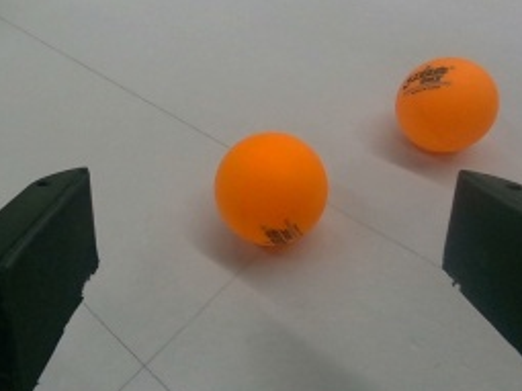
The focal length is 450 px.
Edge to edge, the orange ball at pixel (x=269, y=179) spans 3.8 centimetres.
Seen from the camera, the orange ball at pixel (x=269, y=179) lies at a depth of 14.4 centimetres.
